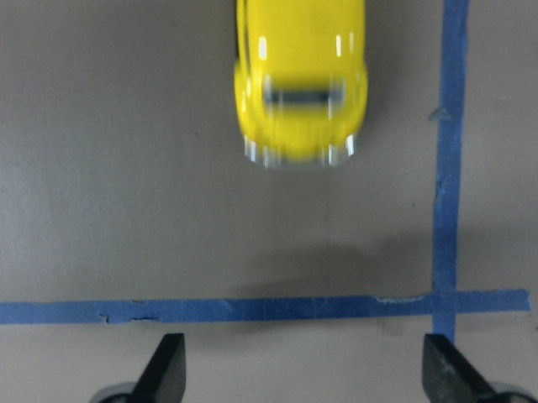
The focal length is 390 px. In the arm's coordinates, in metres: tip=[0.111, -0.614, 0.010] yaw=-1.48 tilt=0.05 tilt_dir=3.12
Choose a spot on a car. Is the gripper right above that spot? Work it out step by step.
Car: at (301, 75)
Going straight down, the gripper lands at: (299, 328)
Gap right in the image ≈ -0.002 m
Gap up in the image ≈ 0.104 m
Image right, in the arm's axes = (cos(yaw), sin(yaw)) = (cos(-1.48), sin(-1.48)) = (0.091, -0.996)
Image up, in the arm's axes = (-sin(yaw), cos(yaw)) = (0.996, 0.091)
Move = gap right * image right + gap up * image up = -0.002 * (0.091, -0.996) + 0.104 * (0.996, 0.091) = (0.103, 0.011) m
Goal = tip + move = (0.111, -0.614) + (0.103, 0.011) = (0.214, -0.603) m
Distance to move = sqrt(0.103^2 + 0.011^2) = 0.104 m
Lined up (within 0.02 m)? 0.104 >= 0.02, so no
